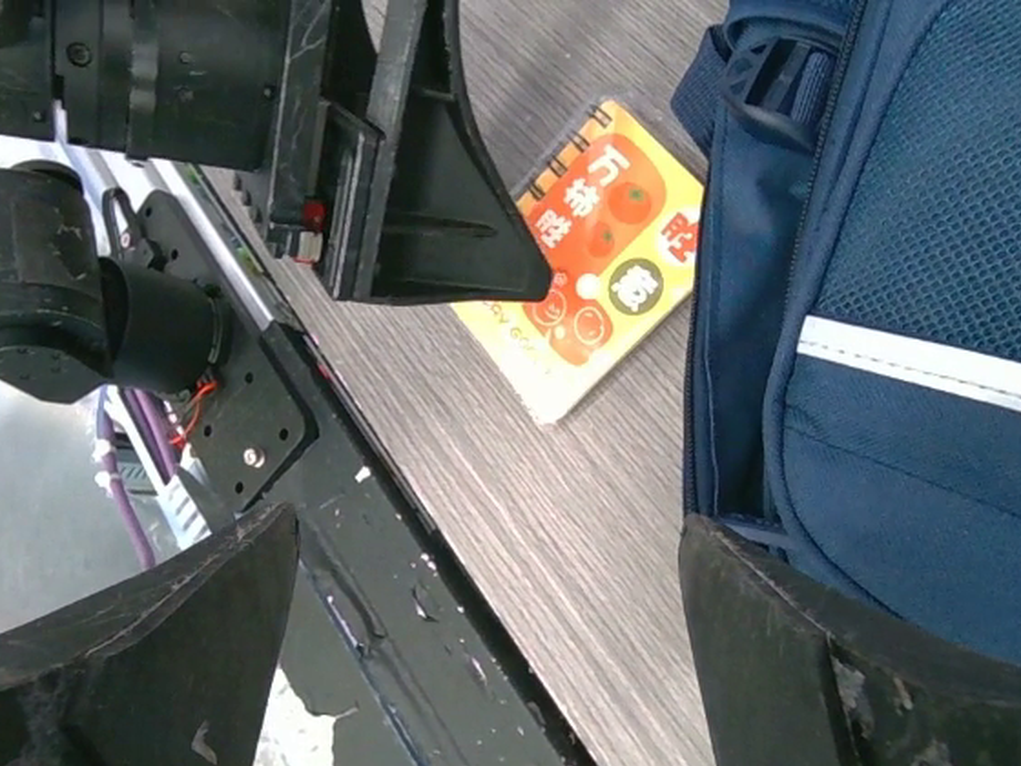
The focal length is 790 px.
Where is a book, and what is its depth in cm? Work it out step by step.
Location: (609, 199)
Opposite edges: (491, 354), (678, 162)
Span in the image = sqrt((678 - 491)^2 + (354 - 162)^2) = 268 px
Actual span: about 10.7 cm
Distance from the camera = focal length * actual span / span in the image = 790 * 10.7 / 268 = 31.5 cm
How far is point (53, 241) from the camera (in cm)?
32.0
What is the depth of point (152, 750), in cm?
9.0
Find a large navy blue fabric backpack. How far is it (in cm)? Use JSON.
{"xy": [974, 465], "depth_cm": 15.8}
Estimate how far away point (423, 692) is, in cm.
34.7
